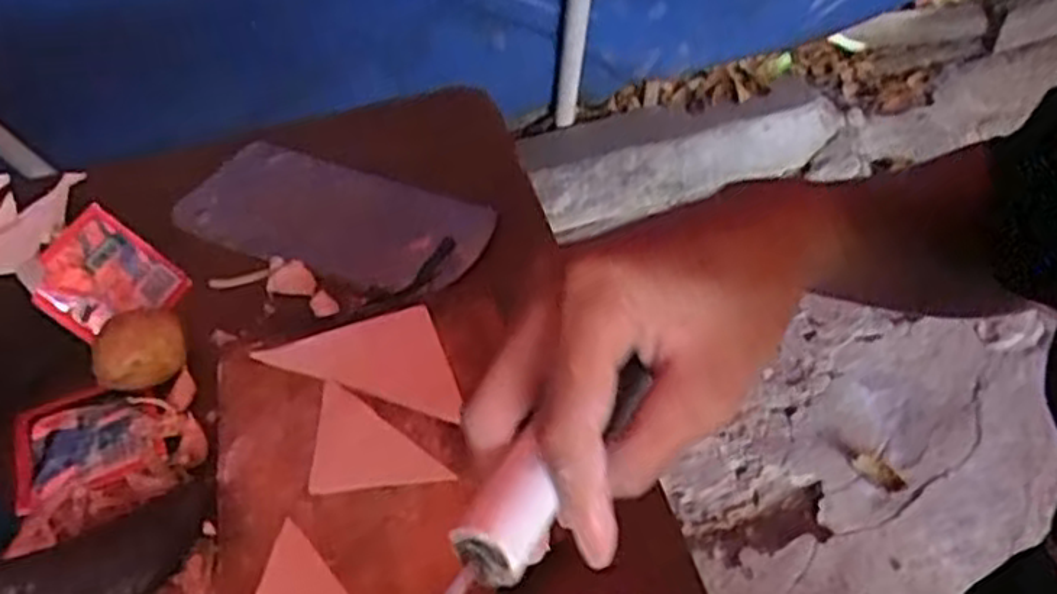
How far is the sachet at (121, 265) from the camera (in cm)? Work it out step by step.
Opposite edges: (69, 223), (172, 306)
Physical span ≈ 8.2 cm
Apparent span = √((172 - 69)² + (306 - 223)²) = 132 px
Focal length ≈ 940 px
Depth = focal length · physical span / apparent span = 940 · 8.2 / 132 = 58.4 cm
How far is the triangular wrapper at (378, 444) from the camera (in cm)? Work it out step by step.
Opposite edges: (309, 476), (456, 476)
Physical span ≈ 7.7 cm
Apparent span = 456 - 309 = 147 px
Depth = focal length · physical span / apparent span = 940 · 7.7 / 147 = 49.2 cm
